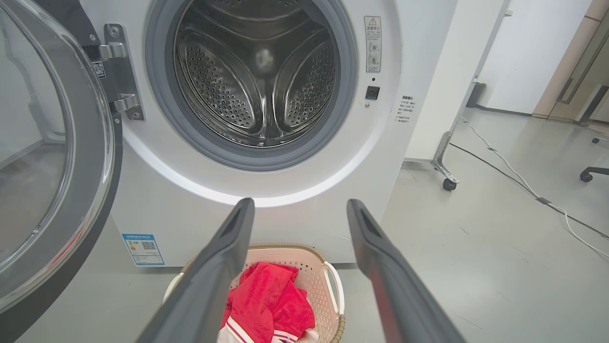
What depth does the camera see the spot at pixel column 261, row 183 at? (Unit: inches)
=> 19.7 in
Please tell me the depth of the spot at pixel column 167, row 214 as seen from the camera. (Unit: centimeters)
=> 46.9 cm
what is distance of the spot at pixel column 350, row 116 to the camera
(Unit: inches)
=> 17.6 in
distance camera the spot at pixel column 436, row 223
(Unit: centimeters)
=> 88.8 cm
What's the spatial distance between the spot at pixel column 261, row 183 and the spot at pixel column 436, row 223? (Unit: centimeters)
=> 73.0 cm
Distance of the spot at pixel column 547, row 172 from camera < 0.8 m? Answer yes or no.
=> no
